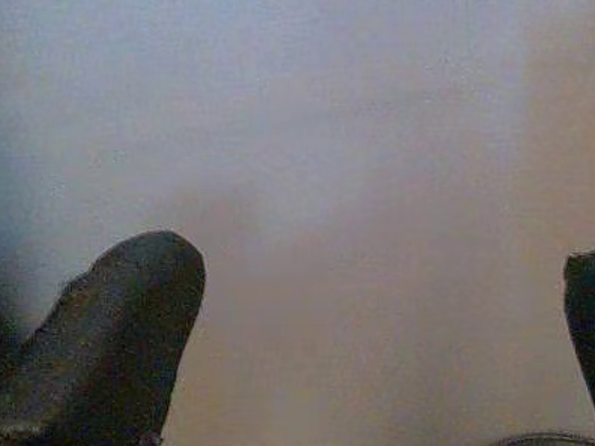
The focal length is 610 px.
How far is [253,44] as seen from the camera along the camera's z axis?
14.67 inches

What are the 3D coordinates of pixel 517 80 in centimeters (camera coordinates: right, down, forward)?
(14.4, -9.4, 39.3)

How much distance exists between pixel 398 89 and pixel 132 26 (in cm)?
16.7

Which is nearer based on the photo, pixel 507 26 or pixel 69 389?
pixel 69 389

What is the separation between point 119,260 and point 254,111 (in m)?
0.323

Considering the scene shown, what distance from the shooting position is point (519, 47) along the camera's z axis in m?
0.379

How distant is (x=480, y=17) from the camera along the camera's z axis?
1.203 ft

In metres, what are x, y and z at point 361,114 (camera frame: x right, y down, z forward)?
(0.043, -0.072, 0.405)

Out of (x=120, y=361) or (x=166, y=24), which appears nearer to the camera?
(x=120, y=361)

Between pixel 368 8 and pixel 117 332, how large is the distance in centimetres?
32.8

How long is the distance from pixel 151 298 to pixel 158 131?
1.120 ft

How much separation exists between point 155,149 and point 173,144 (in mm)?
12

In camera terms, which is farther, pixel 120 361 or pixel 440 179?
pixel 440 179

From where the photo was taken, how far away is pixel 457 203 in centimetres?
45.5

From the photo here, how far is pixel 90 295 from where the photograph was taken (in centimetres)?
7.9

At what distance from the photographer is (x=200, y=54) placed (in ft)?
1.231

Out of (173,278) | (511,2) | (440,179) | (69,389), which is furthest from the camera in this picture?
(440,179)

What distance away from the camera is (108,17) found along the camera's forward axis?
0.358 metres

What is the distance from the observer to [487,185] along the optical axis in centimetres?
44.6

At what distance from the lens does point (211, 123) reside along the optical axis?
40.5 cm

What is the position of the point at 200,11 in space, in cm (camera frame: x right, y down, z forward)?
(-5.6, -12.3, 35.9)

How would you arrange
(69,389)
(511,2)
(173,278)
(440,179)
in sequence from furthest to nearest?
(440,179), (511,2), (173,278), (69,389)

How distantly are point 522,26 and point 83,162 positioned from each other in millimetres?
297
